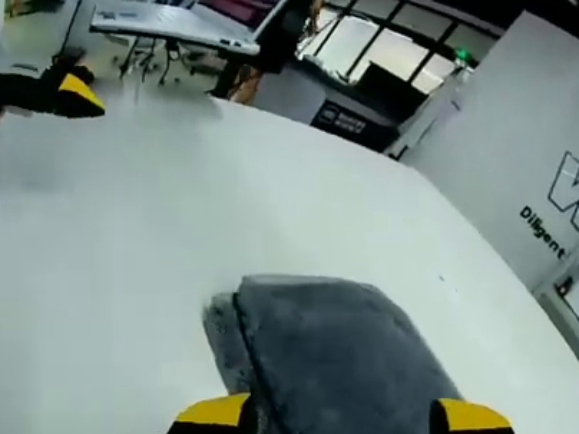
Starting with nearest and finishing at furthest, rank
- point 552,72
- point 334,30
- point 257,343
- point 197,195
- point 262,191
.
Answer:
point 257,343
point 197,195
point 262,191
point 552,72
point 334,30

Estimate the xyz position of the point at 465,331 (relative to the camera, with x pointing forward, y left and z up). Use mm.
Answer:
(330, -230, -147)

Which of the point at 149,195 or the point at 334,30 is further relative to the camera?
the point at 334,30

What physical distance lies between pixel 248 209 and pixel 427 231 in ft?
1.33

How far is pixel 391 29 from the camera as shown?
361.5 cm

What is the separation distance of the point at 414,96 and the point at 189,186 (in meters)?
3.46

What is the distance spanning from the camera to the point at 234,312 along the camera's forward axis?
0.18 m

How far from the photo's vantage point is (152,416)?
12.0 centimetres

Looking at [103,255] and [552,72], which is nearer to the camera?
[103,255]

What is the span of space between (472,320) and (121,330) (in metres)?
0.43

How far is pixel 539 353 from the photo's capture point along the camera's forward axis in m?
0.41

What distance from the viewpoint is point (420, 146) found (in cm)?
258.1

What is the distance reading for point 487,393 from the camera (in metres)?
0.25

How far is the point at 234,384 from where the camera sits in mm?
153

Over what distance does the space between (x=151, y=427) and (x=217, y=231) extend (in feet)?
0.57

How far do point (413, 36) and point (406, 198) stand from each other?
3.89 meters

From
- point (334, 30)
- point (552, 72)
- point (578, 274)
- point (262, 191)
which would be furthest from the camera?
point (334, 30)

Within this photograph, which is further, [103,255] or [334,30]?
[334,30]

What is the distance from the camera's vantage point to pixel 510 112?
200.9 cm

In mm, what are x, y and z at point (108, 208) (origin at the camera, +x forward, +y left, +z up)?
(219, 151, 13)

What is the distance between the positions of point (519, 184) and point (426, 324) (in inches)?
97.09

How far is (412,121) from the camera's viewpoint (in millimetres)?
2328

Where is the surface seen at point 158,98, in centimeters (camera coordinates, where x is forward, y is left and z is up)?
(44.5, 22.2, 20.2)
